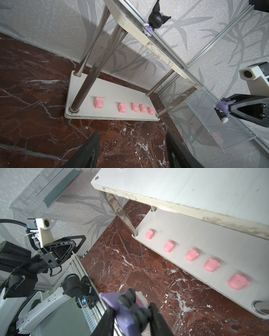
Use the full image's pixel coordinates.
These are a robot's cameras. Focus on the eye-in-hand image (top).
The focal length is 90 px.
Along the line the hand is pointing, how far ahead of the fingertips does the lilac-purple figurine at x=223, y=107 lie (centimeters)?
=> 12.9
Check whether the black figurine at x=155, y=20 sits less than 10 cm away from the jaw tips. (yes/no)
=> No
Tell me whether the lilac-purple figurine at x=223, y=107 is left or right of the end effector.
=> right
